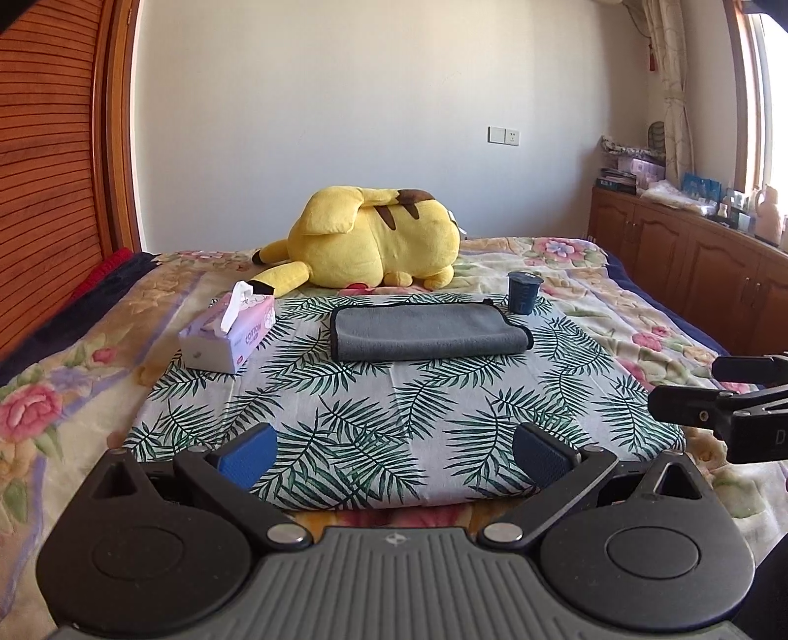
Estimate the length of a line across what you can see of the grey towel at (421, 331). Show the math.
True size ≈ 28.3 cm
Opposite edges: (330, 335), (525, 328)
Size in the image = sqrt((525 - 330)^2 + (335 - 328)^2) = 195 px
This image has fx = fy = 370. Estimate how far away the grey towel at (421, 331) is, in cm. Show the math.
Depth = focal length * true size / size in the image = 370 * 28.3 / 195 = 53.7 cm
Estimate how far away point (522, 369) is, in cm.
48.2
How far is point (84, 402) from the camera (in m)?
0.351
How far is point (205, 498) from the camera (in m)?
0.071
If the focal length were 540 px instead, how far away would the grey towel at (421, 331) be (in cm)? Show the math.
Depth = focal length * true size / size in the image = 540 * 28.3 / 195 = 78.4 cm
